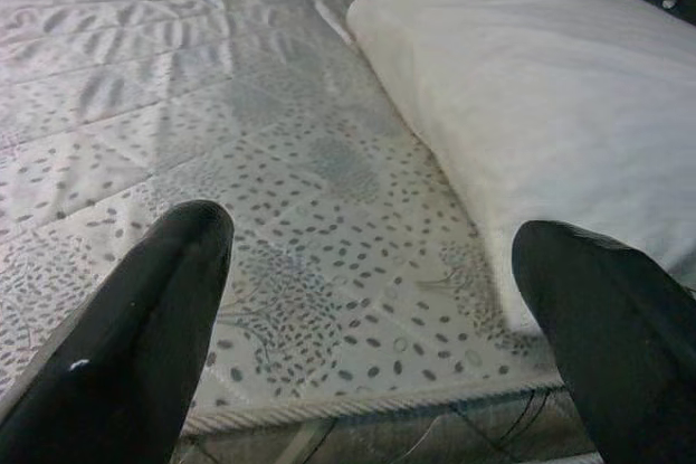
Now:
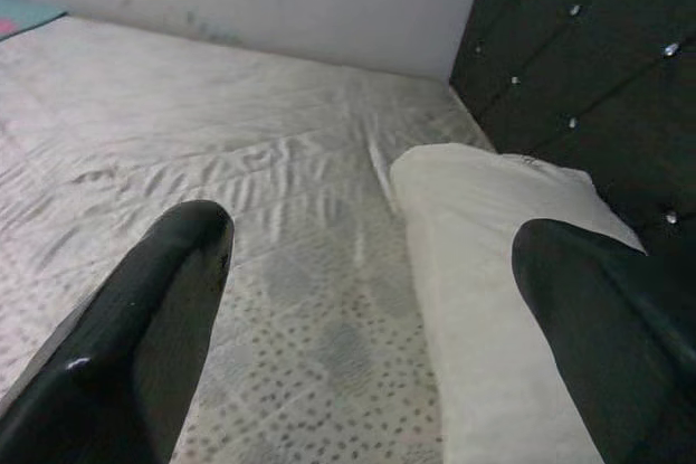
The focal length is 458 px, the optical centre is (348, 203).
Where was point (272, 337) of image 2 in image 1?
[249, 152]
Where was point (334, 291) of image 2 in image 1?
[313, 114]
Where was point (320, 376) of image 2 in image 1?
[318, 185]
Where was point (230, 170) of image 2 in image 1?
[155, 14]
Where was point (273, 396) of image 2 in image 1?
[266, 205]
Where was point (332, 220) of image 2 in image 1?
[292, 58]
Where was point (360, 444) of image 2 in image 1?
[387, 243]
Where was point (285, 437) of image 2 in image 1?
[294, 241]
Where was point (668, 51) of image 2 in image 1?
out of view
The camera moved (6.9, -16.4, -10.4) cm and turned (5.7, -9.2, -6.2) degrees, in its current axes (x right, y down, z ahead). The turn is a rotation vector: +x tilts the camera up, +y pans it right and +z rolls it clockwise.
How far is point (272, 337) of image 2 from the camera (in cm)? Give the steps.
Match in image 1: (249, 152)
Lens distortion: small
Corrected for the turn = (249, 152) rotated by (-5.7, 9.2, 6.2) degrees = (328, 192)
Parallax in y = 192 − 337 = -145 px
Pixels from centre = 192 − 203 = -11 px
Depth = (focal length × move down − pixels from centre × move ahead) / parallax = (458 × (-16.4) − (-11) × (-10.4)) / (-145) = (-7511.2 − 114.4) / (-145) = -7625.6 / (-145) = 52.6 cm
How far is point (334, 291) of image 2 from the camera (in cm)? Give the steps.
Match in image 1: (313, 114)
Lens distortion: small
Corrected for the turn = (313, 114) rotated by (-5.7, 9.2, 6.2) degrees = (394, 161)
Parallax in y = 161 − 291 = -130 px
Pixels from centre = 161 − 203 = -42 px
Depth = (focal length × move down − pixels from centre × move ahead) / parallax = (458 × (-16.4) − (-42) × (-10.4)) / (-130) = (-7511.2 − 436.8) / (-130) = -7948 / (-130) = 61.1 cm
